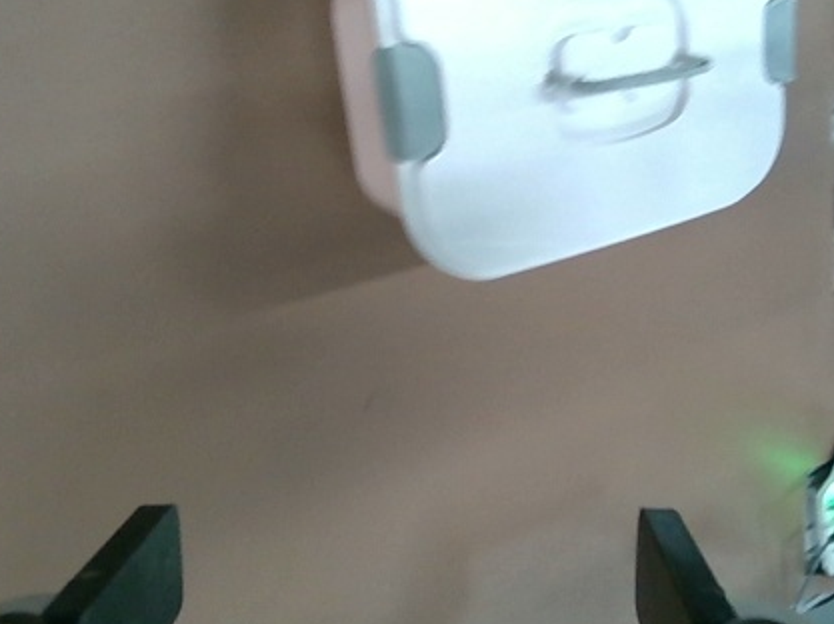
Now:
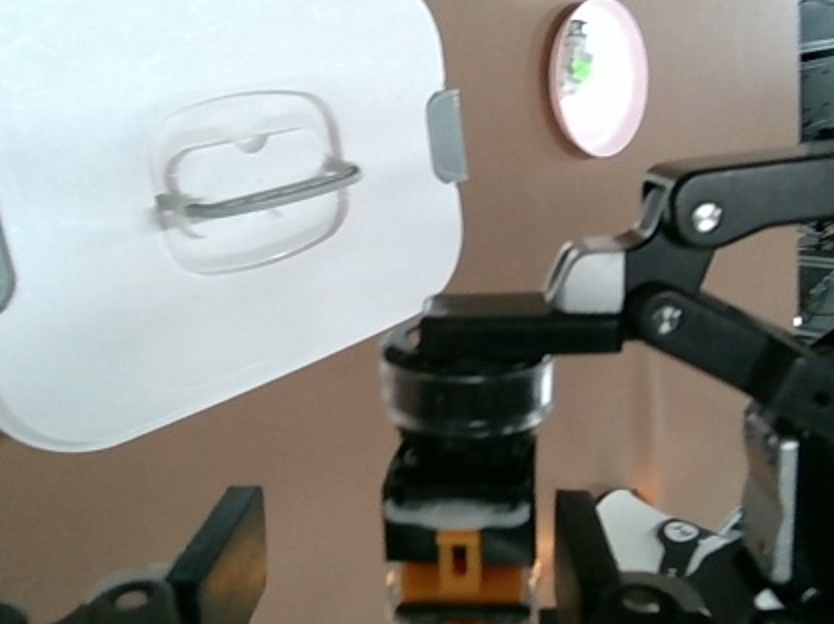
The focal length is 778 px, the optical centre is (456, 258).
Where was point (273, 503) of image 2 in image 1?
[570, 369]
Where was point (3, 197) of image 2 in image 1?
[447, 63]
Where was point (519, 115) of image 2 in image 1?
[823, 31]
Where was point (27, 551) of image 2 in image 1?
[389, 370]
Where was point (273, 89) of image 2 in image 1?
out of view
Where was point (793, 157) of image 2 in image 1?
out of view
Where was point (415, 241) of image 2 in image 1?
[741, 134]
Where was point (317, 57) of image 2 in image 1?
out of view
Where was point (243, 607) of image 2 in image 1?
on the gripper
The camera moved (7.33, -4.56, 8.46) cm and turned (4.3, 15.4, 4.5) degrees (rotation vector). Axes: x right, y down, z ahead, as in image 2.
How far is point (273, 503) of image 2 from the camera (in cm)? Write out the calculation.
Same point in image 1: (570, 369)
Lens distortion: small
With the camera's turn undone = (570, 369) rotated by (-4.3, -15.4, -4.5) degrees = (371, 428)
Shift in x = 371 - 273 = 98 px
Pixels from centre = 371 - 456 = -85 px
Depth = (focal length · move right - pixels from centre · move ahead) / shift = (778 · 7.33 - (-85) · 8.46) / 98 = (5702.74 - (-719.1)) / 98 = 6421.84 / 98 = 65.5 cm
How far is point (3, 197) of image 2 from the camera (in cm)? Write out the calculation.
Same point in image 1: (447, 63)
Lens distortion: small
With the camera's turn undone = (447, 63) rotated by (-4.3, -15.4, -4.5) degrees = (220, 127)
Shift in x = 220 - 3 = 217 px
Pixels from centre = 220 - 456 = -236 px
Depth = (focal length · move right - pixels from centre · move ahead) / shift = (778 · 7.33 - (-236) · 8.46) / 217 = (5702.74 - (-1996.56)) / 217 = 7699.3 / 217 = 35.5 cm
